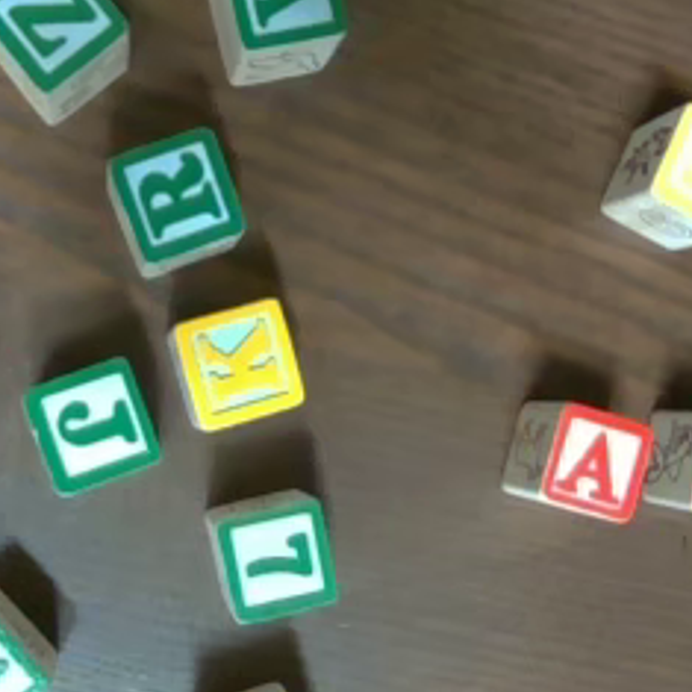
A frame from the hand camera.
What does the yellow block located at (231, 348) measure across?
3.1cm.
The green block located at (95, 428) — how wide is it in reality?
2.9cm.
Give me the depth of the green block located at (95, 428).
25.5cm.
